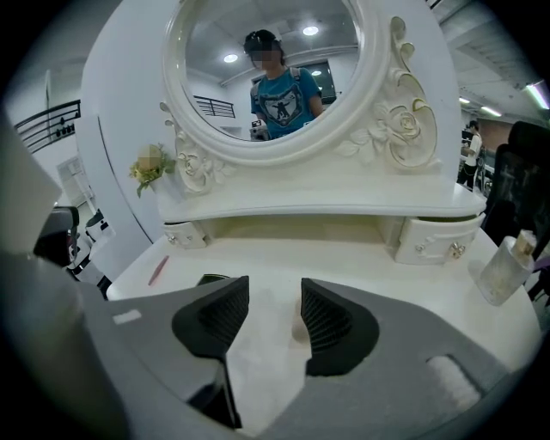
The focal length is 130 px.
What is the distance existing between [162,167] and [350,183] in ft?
1.84

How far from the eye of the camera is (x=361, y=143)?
0.19 m

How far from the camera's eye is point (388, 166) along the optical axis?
190 mm

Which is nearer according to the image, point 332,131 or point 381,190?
point 381,190

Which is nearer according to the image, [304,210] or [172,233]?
[304,210]

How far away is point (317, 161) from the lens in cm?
23.2

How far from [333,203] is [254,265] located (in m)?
0.16

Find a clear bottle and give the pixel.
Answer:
(503,269)

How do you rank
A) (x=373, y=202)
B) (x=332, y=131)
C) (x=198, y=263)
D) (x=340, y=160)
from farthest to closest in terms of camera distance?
(x=198, y=263), (x=340, y=160), (x=332, y=131), (x=373, y=202)

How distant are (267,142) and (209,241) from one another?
276mm

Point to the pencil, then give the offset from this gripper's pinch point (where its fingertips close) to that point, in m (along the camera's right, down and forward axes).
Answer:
(159, 271), offset (-0.281, 0.084, 0.141)

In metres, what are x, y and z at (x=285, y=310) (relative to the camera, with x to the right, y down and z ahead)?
(0.014, 0.118, 0.142)

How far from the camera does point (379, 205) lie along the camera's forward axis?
0.13 m

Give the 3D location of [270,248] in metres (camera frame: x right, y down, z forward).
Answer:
(-0.008, 0.063, 0.248)

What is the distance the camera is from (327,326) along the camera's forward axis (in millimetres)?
60

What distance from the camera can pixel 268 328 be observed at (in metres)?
0.12

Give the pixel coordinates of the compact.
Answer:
(207, 279)

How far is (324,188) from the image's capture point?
0.698ft

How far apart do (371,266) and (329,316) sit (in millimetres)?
150

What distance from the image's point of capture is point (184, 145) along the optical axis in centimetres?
30.0
